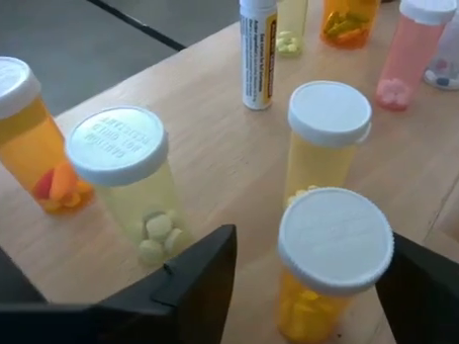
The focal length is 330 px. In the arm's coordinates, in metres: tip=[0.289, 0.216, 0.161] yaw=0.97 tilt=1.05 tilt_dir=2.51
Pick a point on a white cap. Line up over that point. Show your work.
White cap: pixel (333, 248)
Where the gripper would land: (309, 241)
Error right in the image ~ 0.001 m
Error up in the image ~ -0.020 m
Image right, in the arm's axes = (cos(yaw), sin(yaw)) = (cos(0.97), sin(0.97)) = (0.565, 0.825)
Image up, in the arm's axes = (-sin(yaw), cos(yaw)) = (-0.825, 0.565)
Move = error right * image right + error up * image up = 0.001 * (0.565, 0.825) + (-0.020) * (-0.825, 0.565) = (0.017, -0.010) m
Goal = tip + move = (0.289, 0.216) + (0.017, -0.010) = (0.306, 0.206) m
Length of the move = sqrt(0.017**2 + (-0.010)**2) = 0.01972 m
Already lined up (within 0.02 m)? 0.01972 < 0.02, so yes
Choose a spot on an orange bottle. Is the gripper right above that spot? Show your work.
Orange bottle: pixel (14, 132)
Where the gripper would land: (309, 241)
Error right in the image ~ -0.103 m
Error up in the image ~ 0.030 m
Image right, in the arm's axes = (cos(yaw), sin(yaw)) = (cos(0.97), sin(0.97)) = (0.565, 0.825)
Image up, in the arm's axes = (-sin(yaw), cos(yaw)) = (-0.825, 0.565)
Move = error right * image right + error up * image up = -0.103 * (0.565, 0.825) + 0.030 * (-0.825, 0.565) = (-0.083, -0.068) m
Goal = tip + move = (0.289, 0.216) + (-0.083, -0.068) = (0.206, 0.148) m
Length of the move = sqrt((-0.083)**2 + (-0.068)**2) = 0.107 m
Lined up (within 0.02 m)? 0.107 >= 0.02, so no
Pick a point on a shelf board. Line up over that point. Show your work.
Shelf board: pixel (206, 152)
Where the gripper would land: (309, 241)
Error right in the image ~ -0.047 m
Error up in the image ~ 0.071 m
Image right, in the arm's axes = (cos(yaw), sin(yaw)) = (cos(0.97), sin(0.97)) = (0.565, 0.825)
Image up, in the arm's axes = (-sin(yaw), cos(yaw)) = (-0.825, 0.565)
Move = error right * image right + error up * image up = -0.047 * (0.565, 0.825) + 0.071 * (-0.825, 0.565) = (-0.085, 0.001) m
Goal = tip + move = (0.289, 0.216) + (-0.085, 0.001) = (0.204, 0.217) m
Length of the move = sqrt((-0.085)**2 + 0.001**2) = 0.085 m
Already lined up (within 0.02 m)? 0.085 >= 0.02, so no
